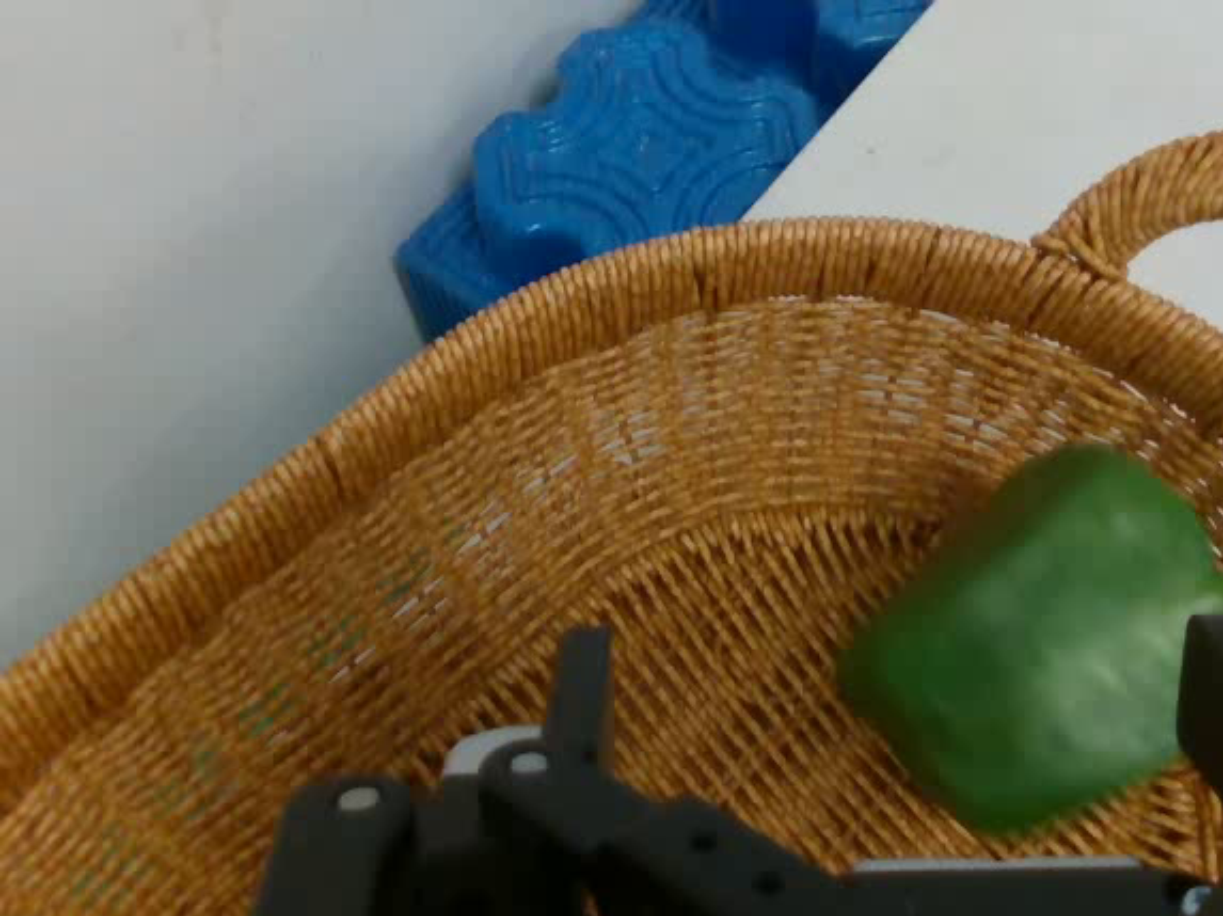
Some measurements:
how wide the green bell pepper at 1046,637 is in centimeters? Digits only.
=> 8.1
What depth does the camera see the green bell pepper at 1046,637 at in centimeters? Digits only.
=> 25.7
